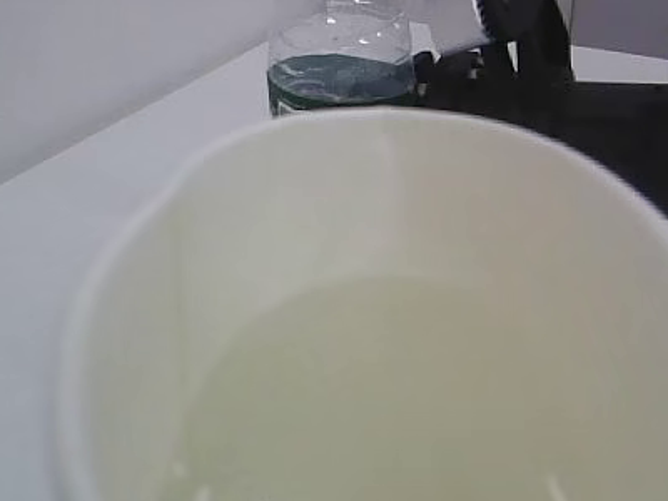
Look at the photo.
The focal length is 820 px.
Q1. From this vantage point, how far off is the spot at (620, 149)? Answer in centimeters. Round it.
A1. ~32 cm.

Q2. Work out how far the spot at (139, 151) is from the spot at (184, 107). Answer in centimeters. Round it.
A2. ~7 cm.

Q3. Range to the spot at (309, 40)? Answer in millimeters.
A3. ~336 mm.

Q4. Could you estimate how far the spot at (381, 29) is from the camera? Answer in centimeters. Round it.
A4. ~33 cm.

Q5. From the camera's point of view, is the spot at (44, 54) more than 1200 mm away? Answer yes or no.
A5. No.

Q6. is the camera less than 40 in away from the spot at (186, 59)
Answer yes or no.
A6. Yes.

